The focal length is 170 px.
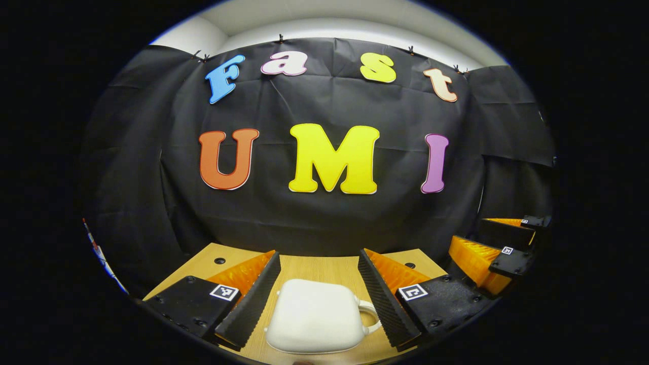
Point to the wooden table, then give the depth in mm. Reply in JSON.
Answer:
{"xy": [309, 266], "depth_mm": 563}

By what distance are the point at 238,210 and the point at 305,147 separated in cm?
39.6

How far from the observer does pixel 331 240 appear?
625mm

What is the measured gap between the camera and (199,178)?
0.561 m

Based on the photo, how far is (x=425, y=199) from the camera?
2.029 feet

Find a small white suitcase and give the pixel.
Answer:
[314, 317]

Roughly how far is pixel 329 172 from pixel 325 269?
0.430 meters

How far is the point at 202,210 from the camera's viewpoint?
57.2cm

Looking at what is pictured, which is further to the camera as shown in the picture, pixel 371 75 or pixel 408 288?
pixel 371 75

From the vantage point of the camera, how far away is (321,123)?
55.8 centimetres

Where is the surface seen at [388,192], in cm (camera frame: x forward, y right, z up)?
(59.9, 25.4, -3.5)

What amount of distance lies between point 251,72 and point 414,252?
1.252 metres

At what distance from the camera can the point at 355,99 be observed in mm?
550

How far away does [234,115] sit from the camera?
21.59 inches

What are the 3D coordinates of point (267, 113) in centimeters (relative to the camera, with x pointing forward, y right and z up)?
(55.4, -22.4, 32.1)

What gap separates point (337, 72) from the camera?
0.532 m

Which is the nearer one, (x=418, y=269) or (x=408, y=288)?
(x=408, y=288)

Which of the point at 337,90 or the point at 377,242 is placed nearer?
the point at 337,90

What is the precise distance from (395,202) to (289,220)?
434 millimetres
